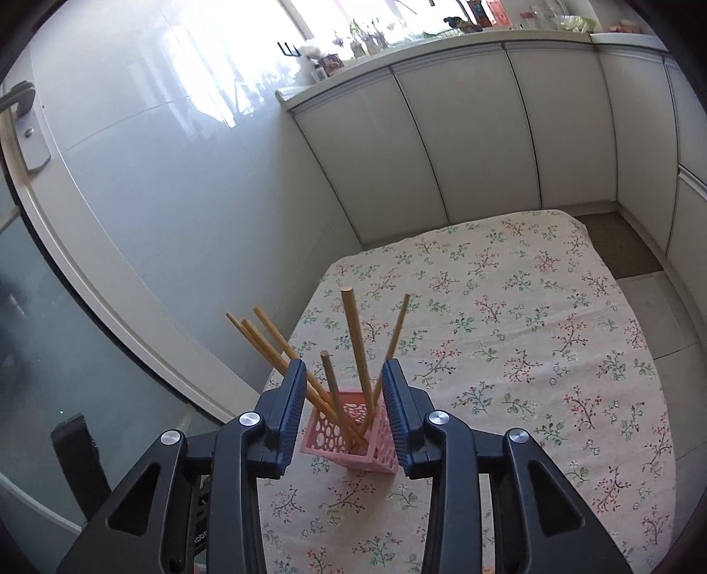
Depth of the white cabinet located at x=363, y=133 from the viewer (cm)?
84 centimetres

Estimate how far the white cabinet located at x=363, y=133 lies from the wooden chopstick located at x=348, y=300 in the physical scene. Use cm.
89 centimetres

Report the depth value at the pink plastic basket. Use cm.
27 centimetres

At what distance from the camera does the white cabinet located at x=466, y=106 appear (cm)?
66 centimetres

